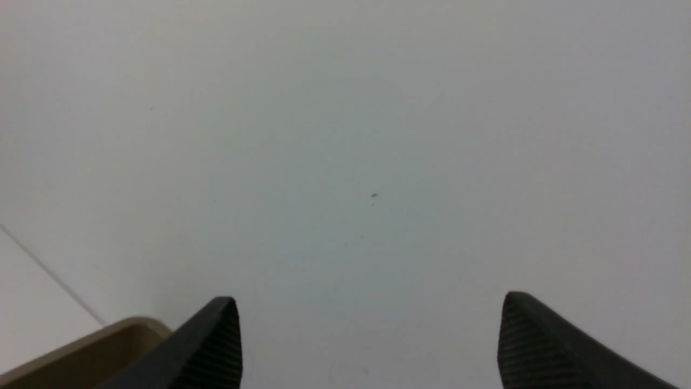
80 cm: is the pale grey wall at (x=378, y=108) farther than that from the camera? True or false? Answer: False.
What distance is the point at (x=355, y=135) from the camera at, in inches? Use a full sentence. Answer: The point at (x=355, y=135) appears at a camera distance of 14.6 in.
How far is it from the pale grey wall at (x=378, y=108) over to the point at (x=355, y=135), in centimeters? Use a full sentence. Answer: The vector from the pale grey wall at (x=378, y=108) to the point at (x=355, y=135) has a length of 2.8 cm.
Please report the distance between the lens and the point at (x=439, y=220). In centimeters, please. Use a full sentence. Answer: From the lens, the point at (x=439, y=220) is about 35.2 cm away.
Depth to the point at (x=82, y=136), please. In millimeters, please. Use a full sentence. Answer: The distance from the camera to the point at (x=82, y=136) is 571 mm.
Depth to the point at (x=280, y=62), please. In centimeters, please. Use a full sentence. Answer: Relative to the camera, the point at (x=280, y=62) sits at a depth of 39.0 cm.
